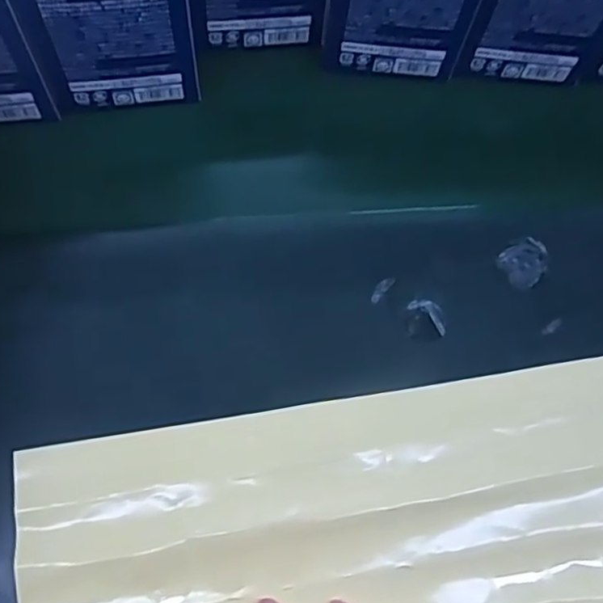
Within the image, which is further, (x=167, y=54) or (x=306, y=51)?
(x=306, y=51)

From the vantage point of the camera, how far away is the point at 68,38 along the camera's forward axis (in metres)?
0.329

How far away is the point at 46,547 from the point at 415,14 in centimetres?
33.5

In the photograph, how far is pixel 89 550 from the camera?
0.292 m

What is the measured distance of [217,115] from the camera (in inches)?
17.36

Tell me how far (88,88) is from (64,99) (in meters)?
0.016

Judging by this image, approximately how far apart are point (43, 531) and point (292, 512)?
11.6cm

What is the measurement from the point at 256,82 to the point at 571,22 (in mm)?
194

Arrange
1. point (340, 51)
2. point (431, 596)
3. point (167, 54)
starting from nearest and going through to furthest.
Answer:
point (431, 596) → point (167, 54) → point (340, 51)

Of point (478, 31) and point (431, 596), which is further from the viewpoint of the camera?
point (478, 31)

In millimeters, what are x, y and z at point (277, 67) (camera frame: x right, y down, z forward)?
(-16, -153, 423)

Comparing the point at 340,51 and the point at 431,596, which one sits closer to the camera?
the point at 431,596

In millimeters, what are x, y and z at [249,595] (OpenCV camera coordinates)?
(-24, 136, 291)

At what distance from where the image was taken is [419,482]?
0.312 m

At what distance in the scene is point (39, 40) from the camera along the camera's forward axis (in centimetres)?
32.7

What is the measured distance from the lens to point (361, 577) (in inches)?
11.68

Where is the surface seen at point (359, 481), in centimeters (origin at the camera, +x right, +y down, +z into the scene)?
(2.8, 8.9, 31.1)

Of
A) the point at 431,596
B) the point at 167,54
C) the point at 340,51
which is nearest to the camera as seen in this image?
the point at 431,596

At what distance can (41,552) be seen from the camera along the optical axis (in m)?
0.290

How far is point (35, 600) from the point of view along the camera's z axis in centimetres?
28.4

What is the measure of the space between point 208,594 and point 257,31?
0.318 metres

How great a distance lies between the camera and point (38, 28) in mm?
320

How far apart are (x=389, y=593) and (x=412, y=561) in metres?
0.019
